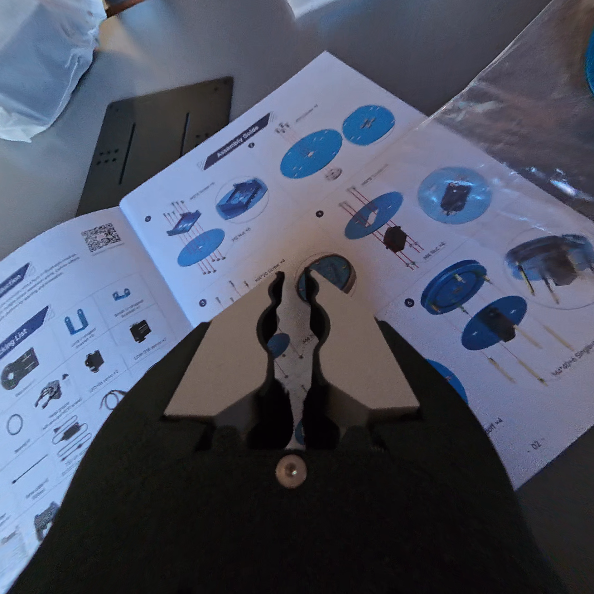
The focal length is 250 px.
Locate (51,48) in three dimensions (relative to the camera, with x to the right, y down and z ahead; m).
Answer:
(-0.231, -0.235, 0.237)

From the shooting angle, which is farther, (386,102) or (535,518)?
(386,102)

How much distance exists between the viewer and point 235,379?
0.07 m

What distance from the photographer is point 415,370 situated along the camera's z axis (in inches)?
3.00

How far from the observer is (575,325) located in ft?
0.40

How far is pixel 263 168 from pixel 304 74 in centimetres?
9.3

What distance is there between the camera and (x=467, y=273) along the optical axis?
0.456 feet

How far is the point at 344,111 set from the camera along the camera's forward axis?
187 mm

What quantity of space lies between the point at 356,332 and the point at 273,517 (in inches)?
2.31

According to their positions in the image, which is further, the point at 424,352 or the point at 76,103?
the point at 76,103

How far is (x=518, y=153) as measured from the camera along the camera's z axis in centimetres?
15.2

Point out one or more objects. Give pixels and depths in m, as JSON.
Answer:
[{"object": "grey table", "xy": [354, 36], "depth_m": 0.206}, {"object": "open booklet", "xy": [224, 191], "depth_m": 0.188}, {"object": "dark metal plate", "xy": [153, 140], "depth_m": 0.219}]

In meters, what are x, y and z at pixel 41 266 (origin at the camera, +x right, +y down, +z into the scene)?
(-0.183, -0.022, 0.180)

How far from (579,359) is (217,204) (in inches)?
8.89

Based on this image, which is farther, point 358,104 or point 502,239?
point 358,104

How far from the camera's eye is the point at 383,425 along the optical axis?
0.06m

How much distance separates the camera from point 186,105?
0.733 feet

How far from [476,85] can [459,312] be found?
160 millimetres
